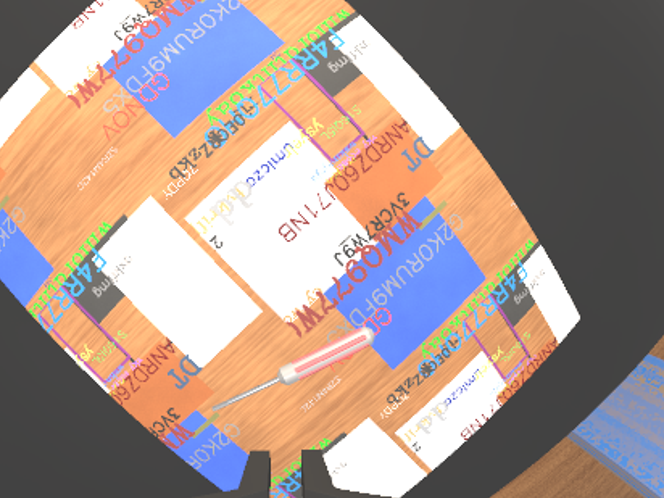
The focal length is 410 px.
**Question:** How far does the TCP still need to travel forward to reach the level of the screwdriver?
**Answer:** 8.6 centimeters.

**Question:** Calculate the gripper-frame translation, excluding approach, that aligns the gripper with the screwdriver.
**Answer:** 1.5 centimeters to the right / 0.9 centimeters up.

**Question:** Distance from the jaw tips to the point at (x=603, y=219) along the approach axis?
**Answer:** 11.3 centimeters.

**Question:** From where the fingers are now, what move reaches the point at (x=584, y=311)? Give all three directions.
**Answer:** 21.6 centimeters to the right / 2.9 centimeters up / 11.5 centimeters forward.

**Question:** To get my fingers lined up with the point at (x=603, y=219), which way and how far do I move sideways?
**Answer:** 22.9 centimeters to the right.

